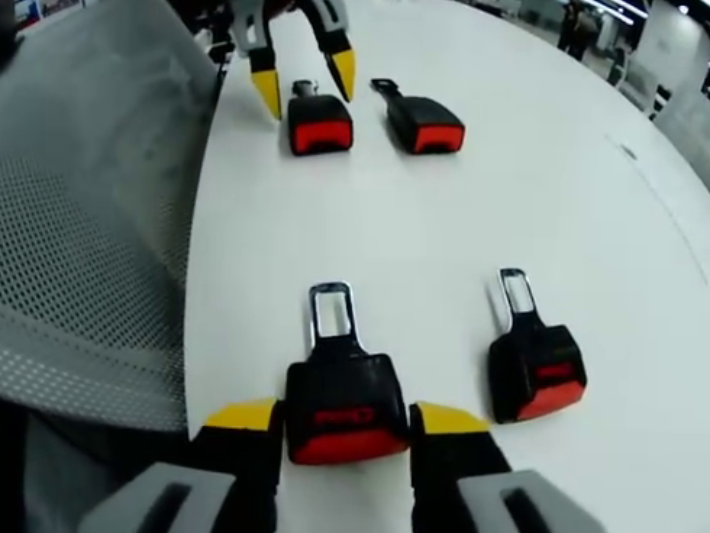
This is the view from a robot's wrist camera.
**Question:** How far away does the point at (x=344, y=316) sit from the point where this was shot?
**Answer:** ~163 mm

**Question:** Can you tell if the point at (x=535, y=325) is more than 90 mm away from the camera? Write 1 for yes and 0 for no.
**Answer:** 1

**Question:** I need to know: is the point at (x=545, y=60) over 310 mm from the camera? Write 1 for yes and 0 for no.
**Answer:** 1

**Question:** Does the point at (x=568, y=106) sit beyond the 200 mm mark from the camera? Write 1 for yes and 0 for no.
**Answer:** 1

**Question:** The point at (x=303, y=202) and the point at (x=518, y=304): which one is nearer to the camera?
**Answer:** the point at (x=518, y=304)

**Question:** depth of the point at (x=109, y=238)
**Answer:** ~141 mm

